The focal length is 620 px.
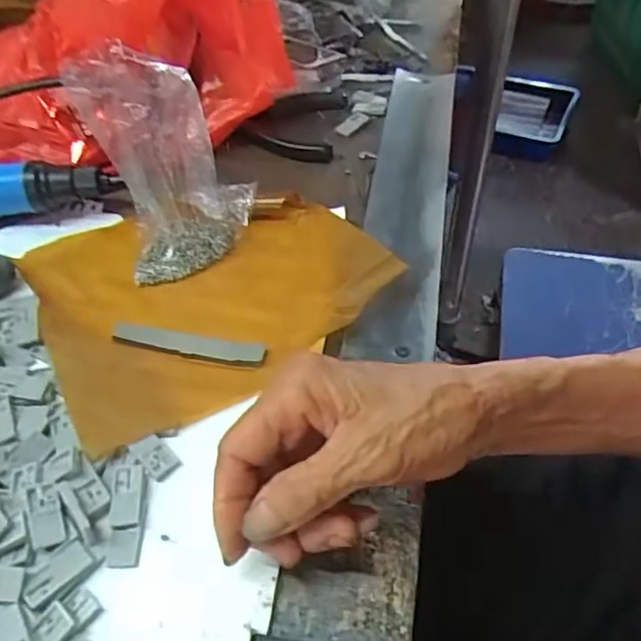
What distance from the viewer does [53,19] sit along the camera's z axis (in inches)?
21.57

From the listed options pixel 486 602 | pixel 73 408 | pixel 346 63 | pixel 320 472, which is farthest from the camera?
pixel 346 63

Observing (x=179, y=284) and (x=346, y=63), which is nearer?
(x=179, y=284)

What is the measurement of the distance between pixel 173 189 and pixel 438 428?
0.841 ft

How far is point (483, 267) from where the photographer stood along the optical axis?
162.7 centimetres

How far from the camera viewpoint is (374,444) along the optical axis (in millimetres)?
219

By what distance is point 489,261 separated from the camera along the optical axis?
1622 mm

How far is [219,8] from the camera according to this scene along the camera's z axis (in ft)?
1.641

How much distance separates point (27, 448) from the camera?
0.299 metres

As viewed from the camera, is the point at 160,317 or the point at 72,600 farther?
the point at 160,317

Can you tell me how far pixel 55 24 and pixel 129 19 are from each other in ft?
0.283

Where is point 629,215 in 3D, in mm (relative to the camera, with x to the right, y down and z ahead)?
(747, -253, 1498)

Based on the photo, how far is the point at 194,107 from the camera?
0.391 m

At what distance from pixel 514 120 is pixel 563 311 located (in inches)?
38.51

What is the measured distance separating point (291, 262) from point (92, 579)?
21.0 cm

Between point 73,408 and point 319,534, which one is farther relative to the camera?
point 73,408

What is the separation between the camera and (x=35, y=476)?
280 millimetres

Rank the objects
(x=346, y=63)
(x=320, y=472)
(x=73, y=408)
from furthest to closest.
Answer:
(x=346, y=63)
(x=73, y=408)
(x=320, y=472)

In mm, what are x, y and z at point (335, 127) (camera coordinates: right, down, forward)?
(13, -163, 523)

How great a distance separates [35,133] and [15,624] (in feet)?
1.256

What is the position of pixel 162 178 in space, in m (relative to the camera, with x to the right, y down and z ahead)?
(-0.102, -0.092, 0.398)

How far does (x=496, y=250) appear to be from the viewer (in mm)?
1602

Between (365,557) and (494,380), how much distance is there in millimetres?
95
